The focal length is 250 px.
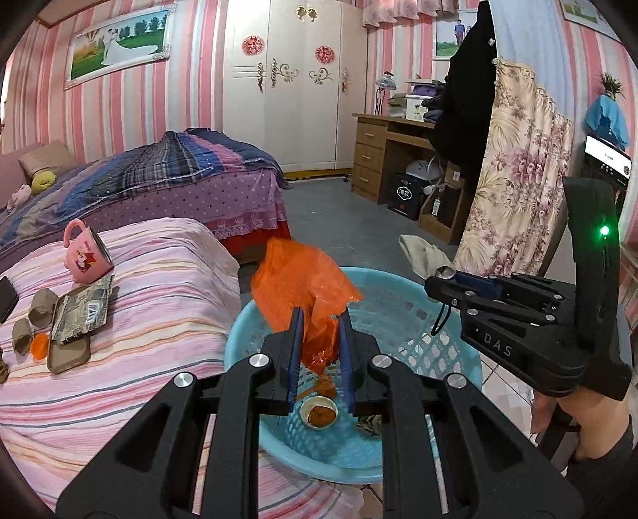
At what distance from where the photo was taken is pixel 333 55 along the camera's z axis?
1.976m

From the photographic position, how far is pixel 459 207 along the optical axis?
133.5cm

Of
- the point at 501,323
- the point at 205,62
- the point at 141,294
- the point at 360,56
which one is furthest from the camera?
the point at 360,56

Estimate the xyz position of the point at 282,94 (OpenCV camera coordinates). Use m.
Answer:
(-0.350, -1.522, 1.987)

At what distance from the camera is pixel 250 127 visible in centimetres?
200.9

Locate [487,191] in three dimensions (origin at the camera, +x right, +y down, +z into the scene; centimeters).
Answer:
(48.3, -17.7, 56.8)

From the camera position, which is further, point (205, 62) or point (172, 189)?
point (205, 62)

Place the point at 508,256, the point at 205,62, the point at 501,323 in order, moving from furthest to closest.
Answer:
the point at 205,62 → the point at 508,256 → the point at 501,323

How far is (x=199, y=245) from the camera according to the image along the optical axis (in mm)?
434

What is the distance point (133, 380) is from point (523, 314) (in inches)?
12.11

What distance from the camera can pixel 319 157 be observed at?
2521 millimetres

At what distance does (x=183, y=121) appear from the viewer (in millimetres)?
2133

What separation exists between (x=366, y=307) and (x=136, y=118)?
293.5 centimetres

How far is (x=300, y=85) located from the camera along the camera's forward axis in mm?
2017

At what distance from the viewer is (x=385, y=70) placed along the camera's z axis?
6.756 ft

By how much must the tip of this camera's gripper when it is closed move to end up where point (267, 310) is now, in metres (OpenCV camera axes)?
(-0.031, 0.000, 0.014)

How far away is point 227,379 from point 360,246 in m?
1.357

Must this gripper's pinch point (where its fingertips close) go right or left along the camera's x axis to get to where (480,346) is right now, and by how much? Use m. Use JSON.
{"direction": "right", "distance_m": 0.089}

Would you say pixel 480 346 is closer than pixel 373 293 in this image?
Yes

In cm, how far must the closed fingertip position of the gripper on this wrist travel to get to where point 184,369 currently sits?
15.1

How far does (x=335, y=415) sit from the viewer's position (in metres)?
0.338

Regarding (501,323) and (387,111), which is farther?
(387,111)

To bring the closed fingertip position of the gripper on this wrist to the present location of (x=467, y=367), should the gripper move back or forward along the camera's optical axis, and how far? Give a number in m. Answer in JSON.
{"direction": "forward", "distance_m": 0.065}

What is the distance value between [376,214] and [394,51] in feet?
6.134

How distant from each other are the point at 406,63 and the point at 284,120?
4.567 ft

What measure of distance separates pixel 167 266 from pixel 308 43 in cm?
259.5

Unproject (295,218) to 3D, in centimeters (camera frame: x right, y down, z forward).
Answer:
(-16.1, -24.0, 168.2)
